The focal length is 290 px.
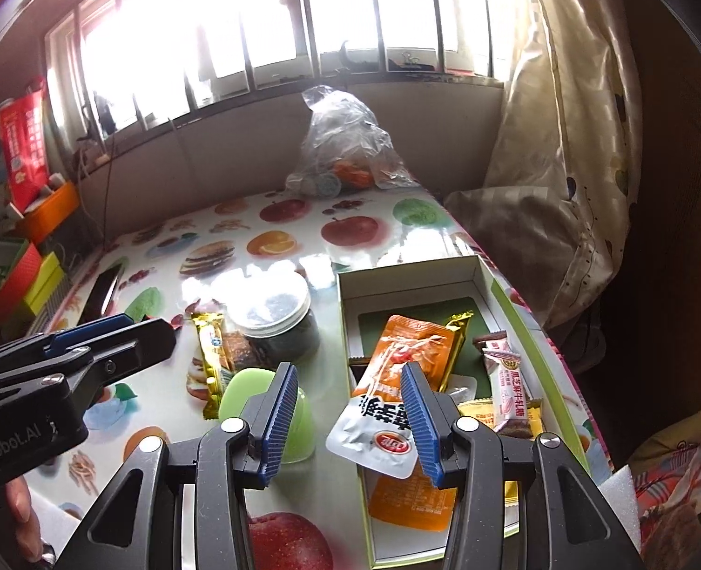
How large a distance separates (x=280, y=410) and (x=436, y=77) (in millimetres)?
682

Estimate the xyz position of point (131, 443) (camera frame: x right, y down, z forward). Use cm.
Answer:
(-20.7, 14.8, 18.1)

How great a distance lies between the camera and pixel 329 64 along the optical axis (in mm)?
484

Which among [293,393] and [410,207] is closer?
[293,393]

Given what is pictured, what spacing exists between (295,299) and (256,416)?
14.2 cm

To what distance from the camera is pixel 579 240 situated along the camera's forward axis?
439 mm

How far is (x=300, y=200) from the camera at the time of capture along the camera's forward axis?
50.6 cm

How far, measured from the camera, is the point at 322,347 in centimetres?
25.5

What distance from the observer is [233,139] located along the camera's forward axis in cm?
51.9

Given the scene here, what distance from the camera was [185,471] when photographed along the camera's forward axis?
2.30 inches

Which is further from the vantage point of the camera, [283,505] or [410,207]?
[410,207]

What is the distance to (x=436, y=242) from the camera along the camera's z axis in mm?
357

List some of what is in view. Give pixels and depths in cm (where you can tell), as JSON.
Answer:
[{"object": "cream curtain", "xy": [576, 132]}, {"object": "white-ended pouch", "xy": [375, 437], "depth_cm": 15.0}, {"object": "gold-wrapped bar", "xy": [459, 327], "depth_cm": 21.8}, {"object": "orange snack pouch", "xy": [408, 350], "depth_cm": 20.0}, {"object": "pink-and-white wrapped sweet", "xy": [506, 383], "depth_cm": 16.1}, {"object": "open cardboard box", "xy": [413, 276], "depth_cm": 28.0}]

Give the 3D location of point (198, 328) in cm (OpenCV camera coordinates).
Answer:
(-15.6, 4.3, 26.1)

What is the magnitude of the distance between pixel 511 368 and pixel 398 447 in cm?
9.4

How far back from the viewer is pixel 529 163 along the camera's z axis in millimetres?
532

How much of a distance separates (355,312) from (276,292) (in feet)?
0.28

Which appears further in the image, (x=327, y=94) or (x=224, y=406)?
(x=327, y=94)
